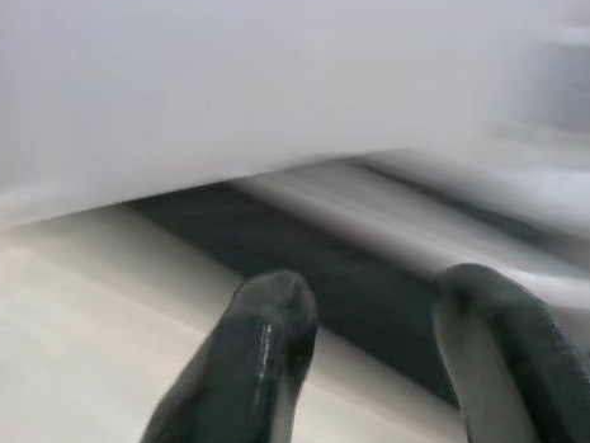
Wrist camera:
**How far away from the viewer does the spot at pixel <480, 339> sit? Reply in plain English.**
The depth is 7.3 centimeters.

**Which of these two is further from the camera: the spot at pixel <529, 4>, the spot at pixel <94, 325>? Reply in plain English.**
The spot at pixel <529, 4> is further.

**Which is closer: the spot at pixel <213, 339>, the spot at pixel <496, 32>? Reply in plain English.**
The spot at pixel <213, 339> is closest.

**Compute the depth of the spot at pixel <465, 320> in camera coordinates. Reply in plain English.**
About 8.0 centimeters from the camera.

